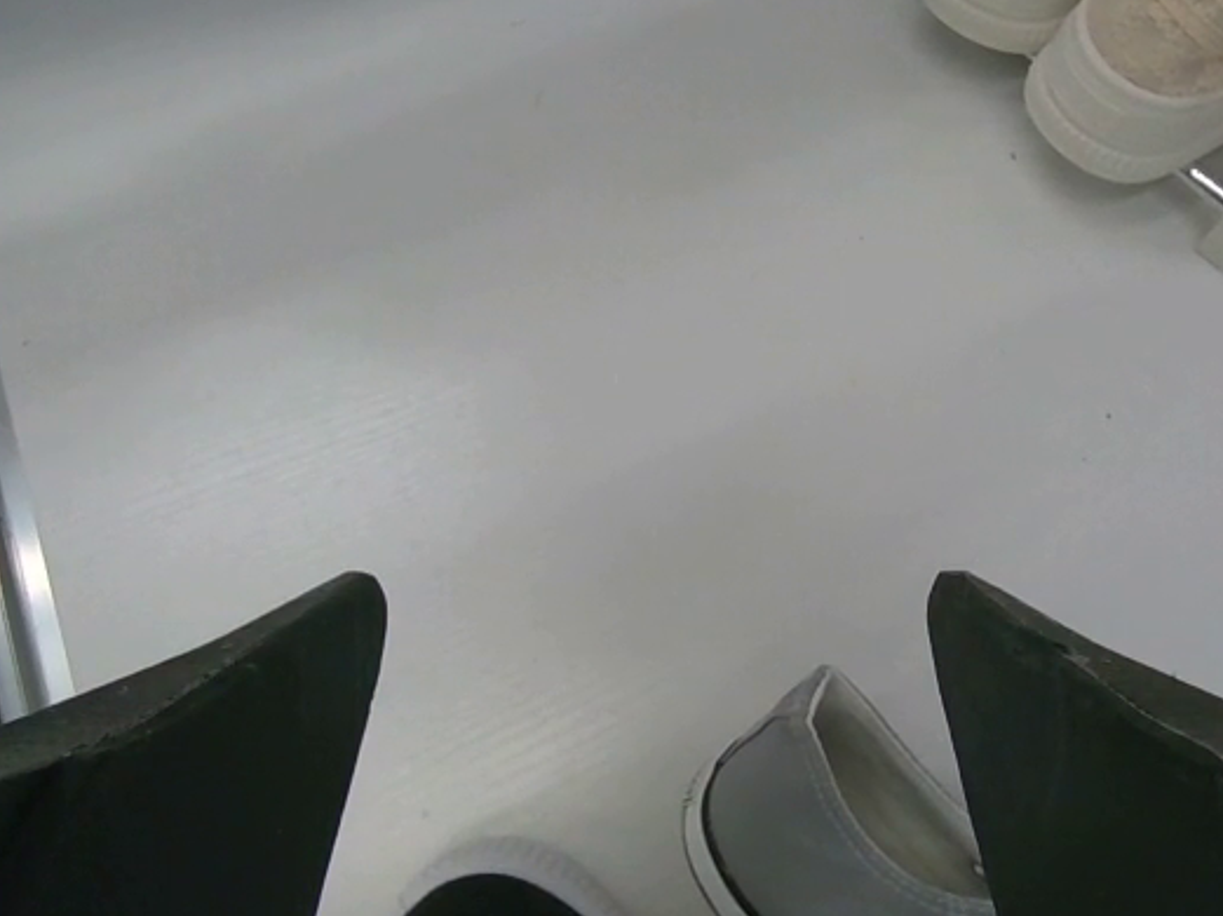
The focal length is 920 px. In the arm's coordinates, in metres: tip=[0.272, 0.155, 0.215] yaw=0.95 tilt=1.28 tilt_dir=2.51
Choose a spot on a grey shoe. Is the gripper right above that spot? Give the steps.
Grey shoe: at (832, 856)
Where the gripper would land: (636, 752)
Error right in the picture ≈ 0.055 m
Error up in the picture ≈ -0.036 m
Picture right, in the arm's axes = (cos(yaw), sin(yaw)) = (cos(0.95), sin(0.95)) = (0.582, 0.813)
Picture up, in the arm's axes = (-sin(yaw), cos(yaw)) = (-0.813, 0.582)
Move = error right × picture right + error up × picture up = 0.055 × (0.582, 0.813) + (-0.036) × (-0.813, 0.582) = (0.061, 0.024) m
New position = tip + move = (0.272, 0.155) + (0.061, 0.024) = (0.333, 0.179) m
Distance to move = √(0.061² + 0.024²) = 0.066 m
Lined up (within 0.02 m)? 0.066 ≥ 0.02, so no
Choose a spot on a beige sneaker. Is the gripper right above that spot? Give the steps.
Beige sneaker: at (1203, 36)
Where the gripper would land: (636, 752)
Error right in the picture ≈ 0.203 m
Error up in the picture ≈ 0.246 m
Picture right, in the arm's axes = (cos(yaw), sin(yaw)) = (cos(0.95), sin(0.95)) = (0.582, 0.813)
Picture up, in the arm's axes = (-sin(yaw), cos(yaw)) = (-0.813, 0.582)
Move = error right × picture right + error up × picture up = 0.203 × (0.582, 0.813) + 0.246 × (-0.813, 0.582) = (-0.082, 0.308) m
New position = tip + move = (0.272, 0.155) + (-0.082, 0.308) = (0.190, 0.463) m
Distance to move = √((-0.082)² + 0.308²) = 0.319 m
Lined up (within 0.02 m)? 0.319 ≥ 0.02, so no
